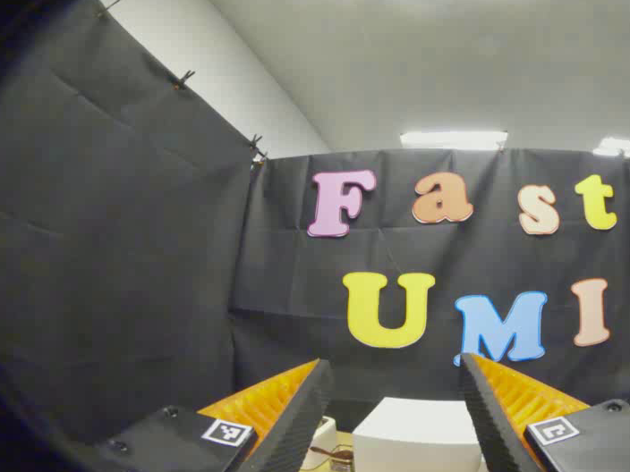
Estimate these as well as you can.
Operator: Would you say the spot at pixel (494,434) sits under 14 cm away from the camera? True or false?
Robot: True.
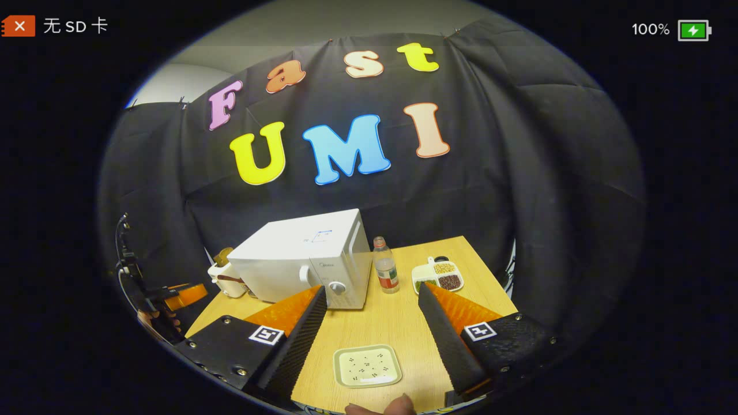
Operator: Would you say the divided snack tray at (438,275) sits under 70 cm away from the camera? True or false?
Robot: True.
